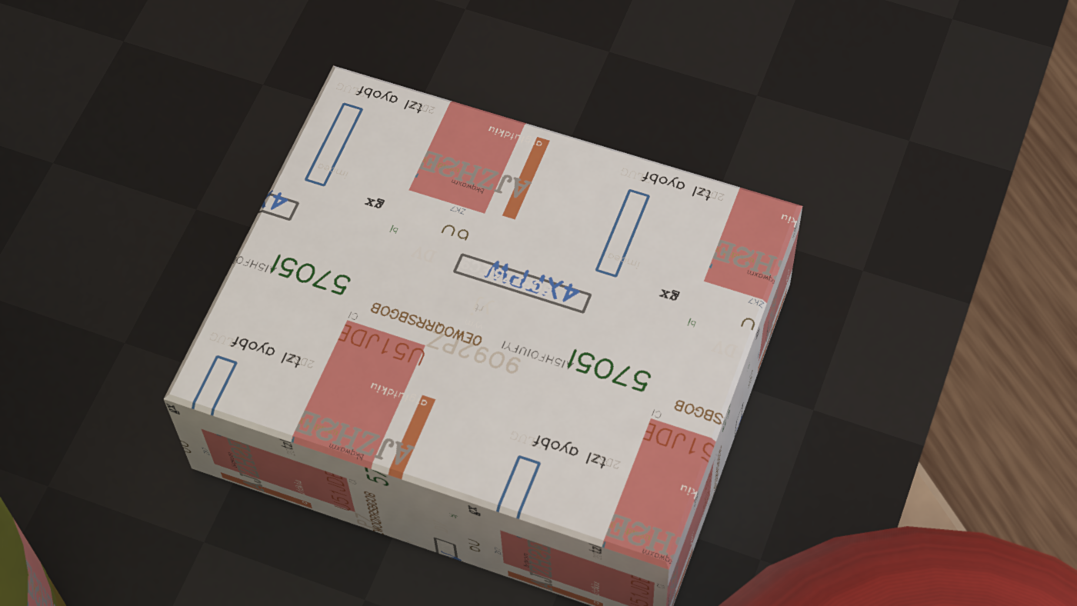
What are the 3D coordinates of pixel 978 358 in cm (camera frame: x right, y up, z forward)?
(22.2, -2.8, 106.7)

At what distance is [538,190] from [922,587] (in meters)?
0.110

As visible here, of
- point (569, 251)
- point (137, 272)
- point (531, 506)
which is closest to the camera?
point (531, 506)

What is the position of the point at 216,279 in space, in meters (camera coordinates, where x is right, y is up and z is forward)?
(-0.057, 0.004, 0.376)

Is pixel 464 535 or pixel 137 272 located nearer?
pixel 464 535

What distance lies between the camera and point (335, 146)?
35.5cm

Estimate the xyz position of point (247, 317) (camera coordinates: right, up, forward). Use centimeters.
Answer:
(-4.7, -0.2, 34.0)

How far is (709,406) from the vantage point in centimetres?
33.0

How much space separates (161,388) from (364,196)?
5.1 cm

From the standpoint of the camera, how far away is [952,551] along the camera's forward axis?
0.277 meters

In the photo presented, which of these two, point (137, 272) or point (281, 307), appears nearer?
point (281, 307)

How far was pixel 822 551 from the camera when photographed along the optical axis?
0.285m

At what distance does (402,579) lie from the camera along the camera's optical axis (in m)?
0.347

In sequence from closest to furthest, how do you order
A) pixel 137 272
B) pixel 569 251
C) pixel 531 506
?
pixel 531 506 < pixel 569 251 < pixel 137 272

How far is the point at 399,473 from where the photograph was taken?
0.326 metres

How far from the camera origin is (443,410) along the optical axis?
331 mm

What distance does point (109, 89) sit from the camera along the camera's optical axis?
396 mm

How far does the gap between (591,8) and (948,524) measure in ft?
0.399

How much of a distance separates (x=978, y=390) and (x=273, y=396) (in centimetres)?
77.2

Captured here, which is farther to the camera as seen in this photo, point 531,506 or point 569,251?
point 569,251

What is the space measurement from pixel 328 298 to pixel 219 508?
4.2cm

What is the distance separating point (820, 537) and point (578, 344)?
0.053 metres

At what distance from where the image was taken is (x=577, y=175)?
0.351 meters
